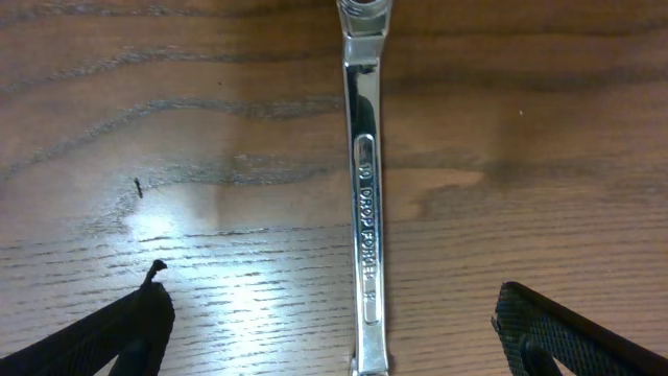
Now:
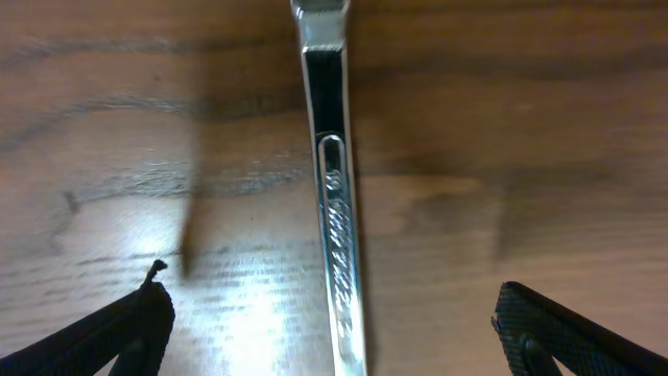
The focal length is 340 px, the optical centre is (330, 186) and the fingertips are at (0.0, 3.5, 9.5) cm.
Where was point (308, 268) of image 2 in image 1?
[337, 248]
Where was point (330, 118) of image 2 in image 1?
[365, 120]
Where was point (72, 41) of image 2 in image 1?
[152, 52]
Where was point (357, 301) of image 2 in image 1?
[380, 275]
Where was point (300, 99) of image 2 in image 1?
[339, 104]
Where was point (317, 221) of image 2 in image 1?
[349, 206]
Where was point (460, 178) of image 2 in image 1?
[468, 171]
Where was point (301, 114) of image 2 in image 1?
[339, 116]
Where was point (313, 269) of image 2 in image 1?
[341, 249]
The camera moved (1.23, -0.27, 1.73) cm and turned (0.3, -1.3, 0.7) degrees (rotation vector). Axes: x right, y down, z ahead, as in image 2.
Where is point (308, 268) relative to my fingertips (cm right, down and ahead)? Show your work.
Same point in image 1: (337, 248)
Lens distortion: small
With the camera's turn undone = (337, 248) rotated by (-0.3, 1.3, -0.7) degrees = (346, 250)
Parallax in x = 346 - 308 = 38 px
Pixels from centre = 346 - 330 = 16 px
Depth = (focal length × move right - pixels from centre × move ahead) / parallax = (340 × 1.23 - 16 × 1.73) / 38 = (418.2 - 27.68) / 38 = 390.52 / 38 = 10.3 cm
Right of the camera = (x - centre x) × depth / focal length = (308 - 330) × 10.3 / 340 = -0.7 cm
Down from the camera = (y - centre y) × depth / focal length = (268 - 186) × 10.3 / 340 = 2.5 cm
From the fingertips = (right, down, depth) - fingertips = (-0.7, 2.5, 10.3) - (0.0, 3.5, 9.5) = (-0.7, -1.0, 0.8) cm
Between the fingers? maybe
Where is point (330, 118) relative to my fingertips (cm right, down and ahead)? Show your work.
Same point in image 1: (365, 120)
Lens distortion: small
With the camera's turn undone = (365, 120) rotated by (-0.3, 1.3, -0.7) degrees = (372, 121)
Parallax in x = 372 - 330 = 42 px
Pixels from centre = 372 - 330 = 42 px
Depth = (focal length × move right - pixels from centre × move ahead) / parallax = (340 × 1.23 - 42 × 1.73) / 42 = (418.2 - 72.66) / 42 = 345.54 / 42 = 8.2 cm
Right of the camera = (x - centre x) × depth / focal length = (330 - 330) × 8.2 / 340 = 0.0 cm
Down from the camera = (y - centre y) × depth / focal length = (118 - 186) × 8.2 / 340 = -1.6 cm
From the fingertips = (right, down, depth) - fingertips = (0.0, -1.6, 8.2) - (0.0, 3.5, 9.5) = (0.0, -5.1, -1.3) cm
Between the fingers? no
